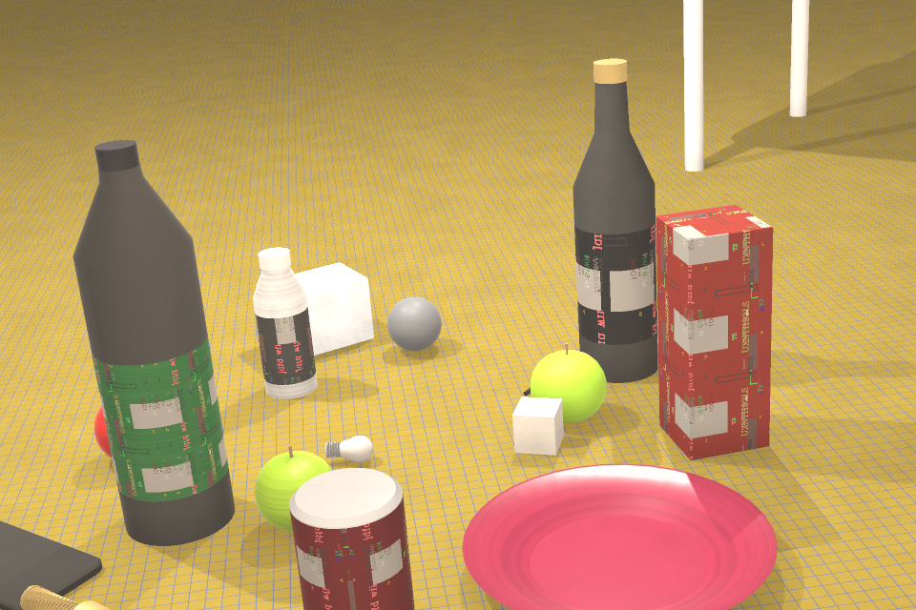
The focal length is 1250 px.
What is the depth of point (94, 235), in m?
0.901
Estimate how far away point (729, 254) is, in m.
0.985
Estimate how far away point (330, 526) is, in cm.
78.0
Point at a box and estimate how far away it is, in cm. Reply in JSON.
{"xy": [715, 330], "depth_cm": 100.5}
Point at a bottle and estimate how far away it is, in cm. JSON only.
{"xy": [283, 328], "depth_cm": 119.1}
